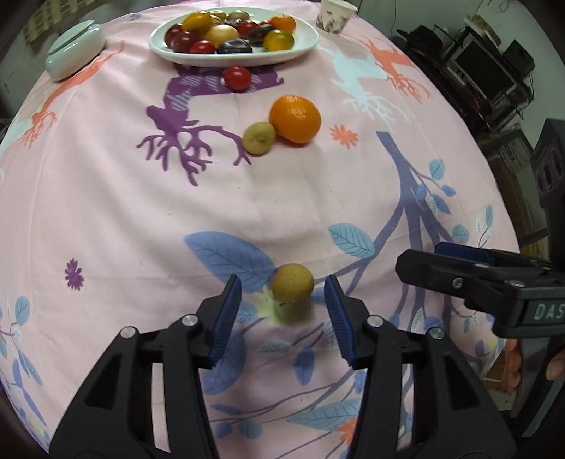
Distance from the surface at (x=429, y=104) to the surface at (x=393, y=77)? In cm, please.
7.9 cm
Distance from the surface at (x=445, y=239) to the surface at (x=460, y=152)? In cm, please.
18.4 cm
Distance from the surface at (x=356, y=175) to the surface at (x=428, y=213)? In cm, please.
9.8 cm
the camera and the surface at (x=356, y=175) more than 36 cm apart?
no
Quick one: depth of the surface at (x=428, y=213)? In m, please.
0.202 m
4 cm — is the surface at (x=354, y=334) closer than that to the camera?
no
